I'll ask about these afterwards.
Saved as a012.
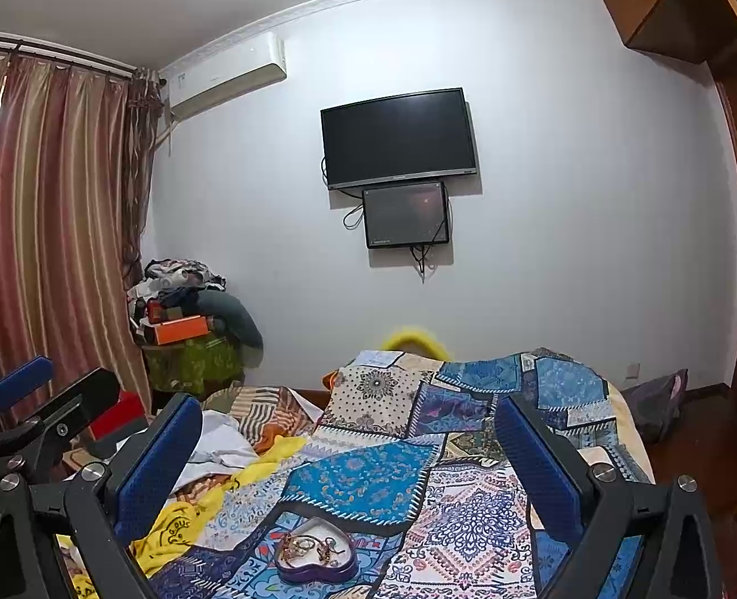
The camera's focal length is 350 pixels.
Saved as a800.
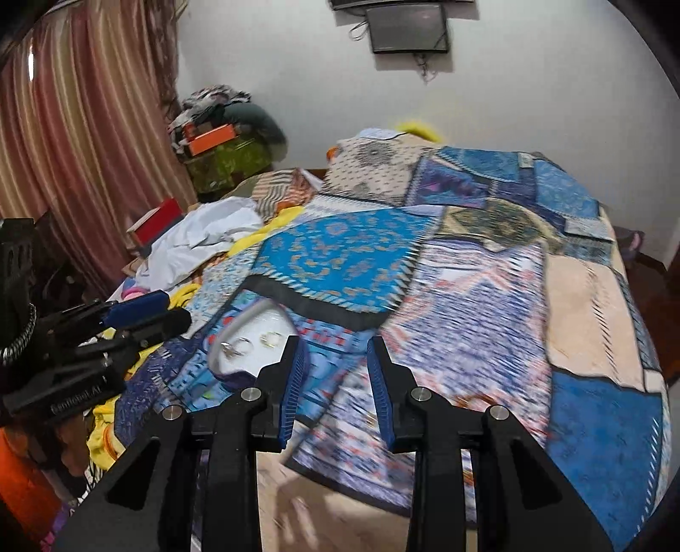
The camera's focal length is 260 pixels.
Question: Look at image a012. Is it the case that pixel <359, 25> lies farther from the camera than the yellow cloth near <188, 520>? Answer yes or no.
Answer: yes

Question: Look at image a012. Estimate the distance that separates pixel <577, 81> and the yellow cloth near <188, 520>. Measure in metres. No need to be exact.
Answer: about 2.3 meters

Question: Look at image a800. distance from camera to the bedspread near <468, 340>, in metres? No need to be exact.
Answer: about 0.2 meters

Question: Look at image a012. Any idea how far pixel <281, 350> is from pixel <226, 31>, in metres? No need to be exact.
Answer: about 2.2 meters

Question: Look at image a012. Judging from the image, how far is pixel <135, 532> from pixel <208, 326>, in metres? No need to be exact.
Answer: about 1.8 meters

